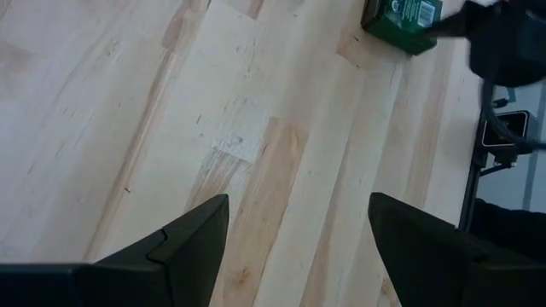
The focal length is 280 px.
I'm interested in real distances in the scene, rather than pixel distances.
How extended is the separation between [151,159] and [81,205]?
0.059 metres

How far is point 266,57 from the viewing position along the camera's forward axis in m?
0.263

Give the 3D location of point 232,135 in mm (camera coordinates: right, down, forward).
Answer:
(-38, -19, 247)

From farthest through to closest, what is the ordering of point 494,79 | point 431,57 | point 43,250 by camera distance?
point 431,57 > point 494,79 > point 43,250

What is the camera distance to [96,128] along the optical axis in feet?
0.689

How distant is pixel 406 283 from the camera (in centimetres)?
8.1

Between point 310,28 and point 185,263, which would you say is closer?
point 185,263

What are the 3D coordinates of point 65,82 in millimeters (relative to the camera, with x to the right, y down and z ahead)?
(-157, -55, 204)

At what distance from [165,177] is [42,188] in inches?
3.25

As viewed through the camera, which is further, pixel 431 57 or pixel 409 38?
pixel 431 57

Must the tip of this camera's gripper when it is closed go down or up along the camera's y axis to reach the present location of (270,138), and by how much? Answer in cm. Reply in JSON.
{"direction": "up", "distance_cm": 3.6}

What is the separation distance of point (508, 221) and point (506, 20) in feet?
0.925

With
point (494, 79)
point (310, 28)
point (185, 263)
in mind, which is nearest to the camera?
point (185, 263)

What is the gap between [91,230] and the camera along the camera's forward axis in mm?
205

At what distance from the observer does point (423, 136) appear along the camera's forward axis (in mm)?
329

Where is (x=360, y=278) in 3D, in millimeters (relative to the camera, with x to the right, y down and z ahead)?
(88, 127, 286)

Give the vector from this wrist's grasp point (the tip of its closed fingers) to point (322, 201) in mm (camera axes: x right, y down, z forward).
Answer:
(37, 26, 165)

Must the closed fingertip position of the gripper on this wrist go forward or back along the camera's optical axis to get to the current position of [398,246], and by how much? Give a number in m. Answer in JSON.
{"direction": "back", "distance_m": 0.025}

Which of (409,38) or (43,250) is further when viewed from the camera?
(409,38)

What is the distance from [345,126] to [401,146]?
0.077 m

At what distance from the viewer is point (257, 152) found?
0.834ft

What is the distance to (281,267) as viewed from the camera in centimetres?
25.6

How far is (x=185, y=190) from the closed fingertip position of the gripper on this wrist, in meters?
0.148

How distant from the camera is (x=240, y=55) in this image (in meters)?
0.254

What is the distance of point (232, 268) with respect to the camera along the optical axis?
240mm

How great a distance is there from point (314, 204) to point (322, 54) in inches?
6.06

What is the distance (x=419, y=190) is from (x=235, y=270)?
22.6 cm
